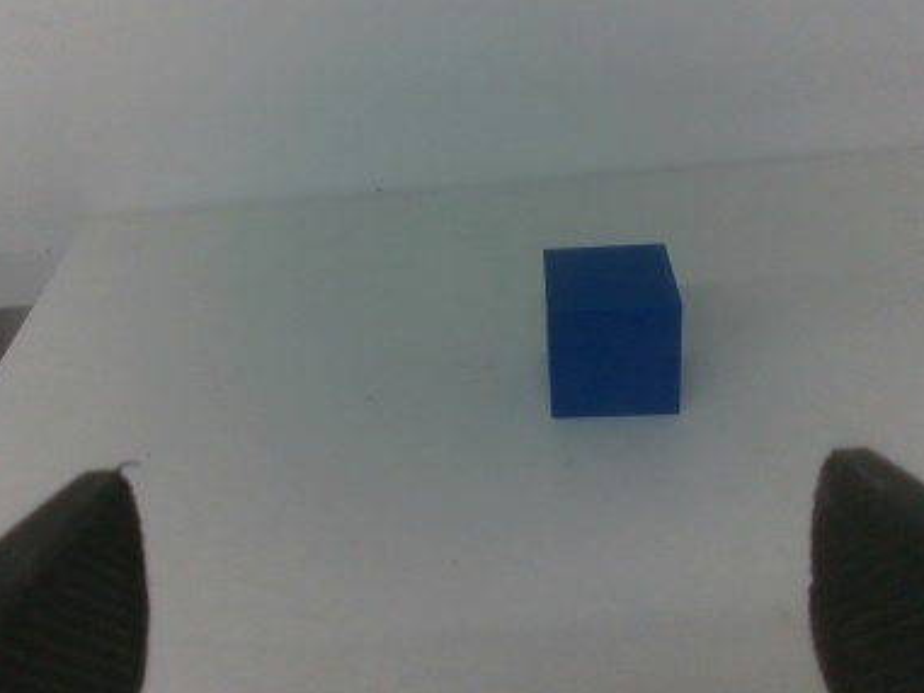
1. Relative to my gripper, is the blue cube on the left or the right? Reply in plain English.
Right, I think.
2. Give the along-axis distance from the fingertip plane to the blue cube. Reply in plain English.
Roughly 28.0 centimetres.
